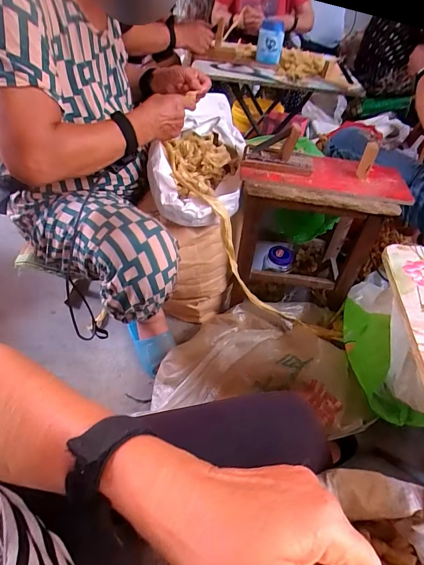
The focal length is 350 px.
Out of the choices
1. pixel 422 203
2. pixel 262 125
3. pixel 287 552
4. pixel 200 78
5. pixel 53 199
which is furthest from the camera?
pixel 262 125

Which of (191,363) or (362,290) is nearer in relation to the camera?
(191,363)

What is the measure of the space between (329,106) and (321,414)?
1662 mm

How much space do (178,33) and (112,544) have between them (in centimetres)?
116.9

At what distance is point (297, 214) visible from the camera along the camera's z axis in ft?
2.907

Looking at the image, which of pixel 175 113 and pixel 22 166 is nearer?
pixel 22 166

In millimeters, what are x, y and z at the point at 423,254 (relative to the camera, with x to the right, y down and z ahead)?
(316, -41, 523)

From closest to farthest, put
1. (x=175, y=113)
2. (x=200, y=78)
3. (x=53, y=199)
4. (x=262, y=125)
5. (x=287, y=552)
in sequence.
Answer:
(x=287, y=552) → (x=175, y=113) → (x=53, y=199) → (x=200, y=78) → (x=262, y=125)

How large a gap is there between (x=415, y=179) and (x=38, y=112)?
0.847 meters

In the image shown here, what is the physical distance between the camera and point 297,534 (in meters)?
0.162

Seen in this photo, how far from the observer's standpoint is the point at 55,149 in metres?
0.539

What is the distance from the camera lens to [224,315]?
94.3cm

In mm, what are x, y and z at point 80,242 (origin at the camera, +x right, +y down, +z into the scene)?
(-230, -69, 613)

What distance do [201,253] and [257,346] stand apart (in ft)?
0.872

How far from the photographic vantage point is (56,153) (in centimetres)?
53.9

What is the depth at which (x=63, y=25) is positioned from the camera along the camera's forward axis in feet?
1.855

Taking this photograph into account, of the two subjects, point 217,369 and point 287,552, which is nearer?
point 287,552

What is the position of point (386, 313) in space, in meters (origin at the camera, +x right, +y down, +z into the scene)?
(0.327, 0.058, 0.656)

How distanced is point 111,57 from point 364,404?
841 millimetres

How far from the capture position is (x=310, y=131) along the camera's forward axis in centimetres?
186.1

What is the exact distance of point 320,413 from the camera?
25.66 inches

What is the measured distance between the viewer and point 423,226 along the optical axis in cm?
88.5

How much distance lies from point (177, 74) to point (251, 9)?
1.107 meters
